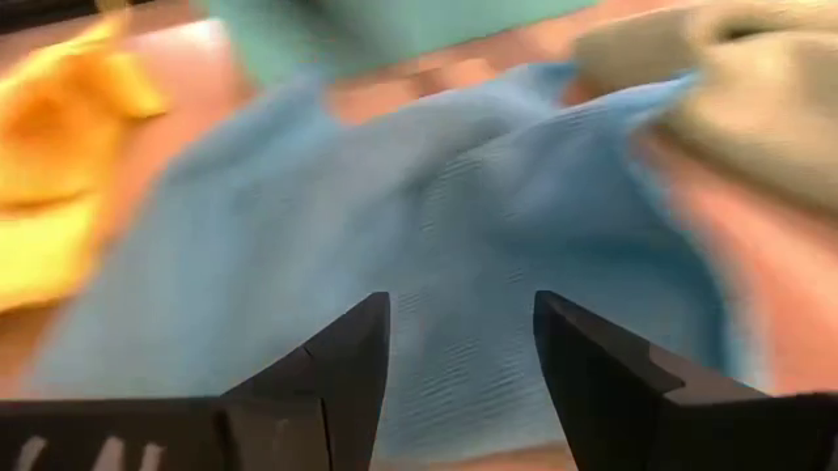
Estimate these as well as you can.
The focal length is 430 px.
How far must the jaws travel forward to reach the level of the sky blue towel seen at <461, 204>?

6.9 cm.

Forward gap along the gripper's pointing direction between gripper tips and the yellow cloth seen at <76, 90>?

13.9 cm.

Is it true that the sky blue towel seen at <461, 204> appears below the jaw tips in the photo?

No.

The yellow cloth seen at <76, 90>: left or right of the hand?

Left.

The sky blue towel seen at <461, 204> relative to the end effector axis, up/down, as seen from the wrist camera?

Up 0.8 cm.

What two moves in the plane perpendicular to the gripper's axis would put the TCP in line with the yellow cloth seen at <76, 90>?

Left 19.6 cm, up 5.0 cm.

